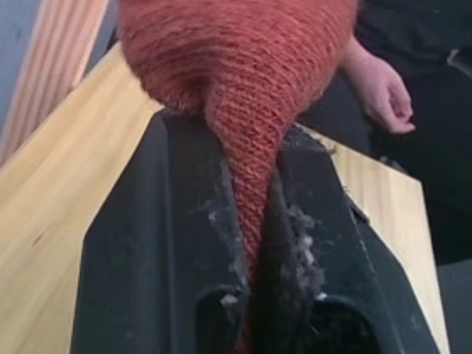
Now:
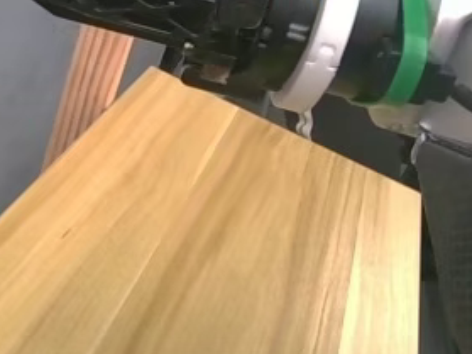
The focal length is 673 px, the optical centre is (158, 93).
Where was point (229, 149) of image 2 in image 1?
hidden
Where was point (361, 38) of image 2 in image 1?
moved
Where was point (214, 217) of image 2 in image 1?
hidden
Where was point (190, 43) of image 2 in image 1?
moved
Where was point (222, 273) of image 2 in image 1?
hidden
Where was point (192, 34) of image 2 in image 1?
moved
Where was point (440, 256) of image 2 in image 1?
on the gripper
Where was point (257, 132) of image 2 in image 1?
hidden
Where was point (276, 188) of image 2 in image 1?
hidden
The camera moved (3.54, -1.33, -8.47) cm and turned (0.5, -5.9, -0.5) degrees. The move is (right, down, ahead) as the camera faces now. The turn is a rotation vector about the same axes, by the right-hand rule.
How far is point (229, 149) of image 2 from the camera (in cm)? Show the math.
Match in image 1: hidden, so can't triangulate
Depth ~ 60.7 cm
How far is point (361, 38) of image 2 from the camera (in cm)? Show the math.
Match in image 1: it moved, so can't triangulate
Depth ~ 21.0 cm
